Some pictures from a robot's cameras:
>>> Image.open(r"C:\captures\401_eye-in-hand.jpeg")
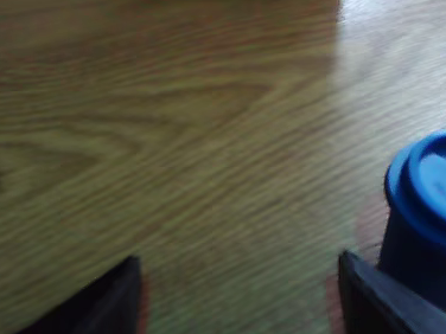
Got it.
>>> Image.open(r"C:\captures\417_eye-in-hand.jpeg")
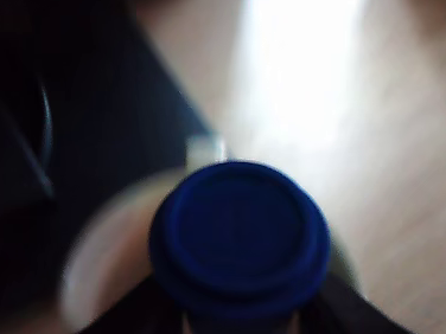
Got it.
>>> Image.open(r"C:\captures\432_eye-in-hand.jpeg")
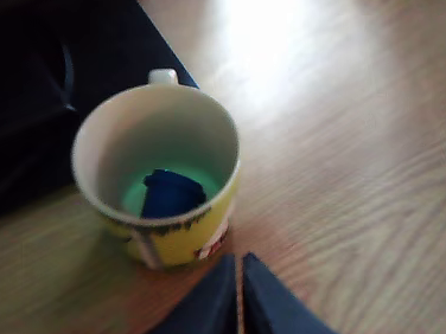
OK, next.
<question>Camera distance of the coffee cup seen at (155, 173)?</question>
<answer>approximately 30.3 centimetres</answer>
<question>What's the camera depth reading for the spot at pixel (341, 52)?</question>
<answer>approximately 39.1 centimetres</answer>
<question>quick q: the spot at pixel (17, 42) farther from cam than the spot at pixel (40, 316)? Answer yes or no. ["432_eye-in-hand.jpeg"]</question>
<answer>yes</answer>
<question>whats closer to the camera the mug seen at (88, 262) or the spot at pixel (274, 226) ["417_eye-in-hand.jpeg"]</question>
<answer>the spot at pixel (274, 226)</answer>
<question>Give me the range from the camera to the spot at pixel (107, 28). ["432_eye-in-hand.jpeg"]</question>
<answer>approximately 40.4 centimetres</answer>
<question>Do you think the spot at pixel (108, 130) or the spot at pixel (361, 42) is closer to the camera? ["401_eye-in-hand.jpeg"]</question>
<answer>the spot at pixel (108, 130)</answer>
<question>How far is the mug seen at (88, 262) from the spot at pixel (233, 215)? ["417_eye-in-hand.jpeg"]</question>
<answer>approximately 7.6 centimetres</answer>
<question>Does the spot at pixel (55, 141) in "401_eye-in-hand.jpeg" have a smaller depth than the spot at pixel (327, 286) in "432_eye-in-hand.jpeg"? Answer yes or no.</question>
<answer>yes</answer>
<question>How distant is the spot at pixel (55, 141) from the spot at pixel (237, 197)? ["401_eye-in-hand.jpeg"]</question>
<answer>approximately 6.8 centimetres</answer>
